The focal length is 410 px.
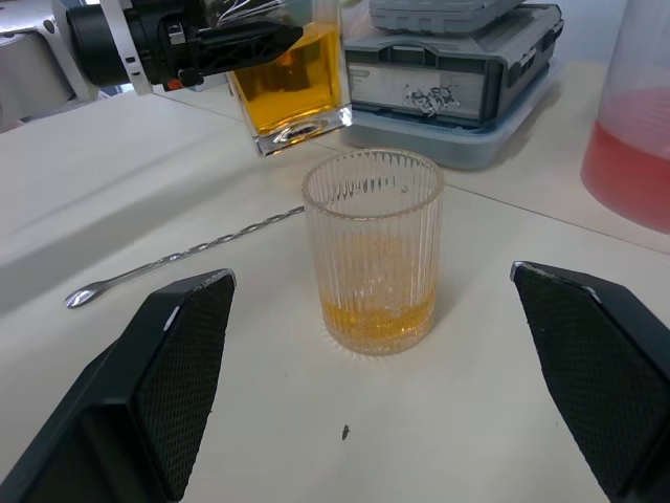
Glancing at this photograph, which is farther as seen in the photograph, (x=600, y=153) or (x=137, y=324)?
(x=600, y=153)

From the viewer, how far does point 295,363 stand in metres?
0.230

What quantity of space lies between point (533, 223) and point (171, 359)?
30.2cm

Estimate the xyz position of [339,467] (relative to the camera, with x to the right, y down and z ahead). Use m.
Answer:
(0.002, 0.099, 0.183)

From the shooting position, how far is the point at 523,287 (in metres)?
0.101

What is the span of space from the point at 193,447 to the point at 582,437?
0.073 meters

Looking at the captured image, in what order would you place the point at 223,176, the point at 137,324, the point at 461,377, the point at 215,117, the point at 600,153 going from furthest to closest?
the point at 215,117 > the point at 223,176 > the point at 600,153 > the point at 461,377 > the point at 137,324

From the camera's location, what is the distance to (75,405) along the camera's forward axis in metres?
0.056

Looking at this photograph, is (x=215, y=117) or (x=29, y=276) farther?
(x=215, y=117)

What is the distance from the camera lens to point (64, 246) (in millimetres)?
337

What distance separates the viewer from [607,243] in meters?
0.285

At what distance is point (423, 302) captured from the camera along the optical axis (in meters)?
0.214

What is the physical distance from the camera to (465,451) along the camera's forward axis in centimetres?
18.4

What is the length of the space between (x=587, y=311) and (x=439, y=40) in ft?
1.211

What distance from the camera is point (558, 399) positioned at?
85 millimetres

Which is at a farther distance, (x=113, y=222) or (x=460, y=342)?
(x=113, y=222)

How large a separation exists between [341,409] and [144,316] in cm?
15.7

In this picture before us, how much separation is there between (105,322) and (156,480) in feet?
0.780

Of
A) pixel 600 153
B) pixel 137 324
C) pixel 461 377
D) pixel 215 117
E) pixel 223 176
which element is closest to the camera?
pixel 137 324

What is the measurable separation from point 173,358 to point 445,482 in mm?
154

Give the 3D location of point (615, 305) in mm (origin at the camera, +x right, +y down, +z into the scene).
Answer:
(49, 10, 71)

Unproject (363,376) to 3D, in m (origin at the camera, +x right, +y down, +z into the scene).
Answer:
(0.015, 0.069, 0.220)

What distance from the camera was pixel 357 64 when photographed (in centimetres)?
39.4
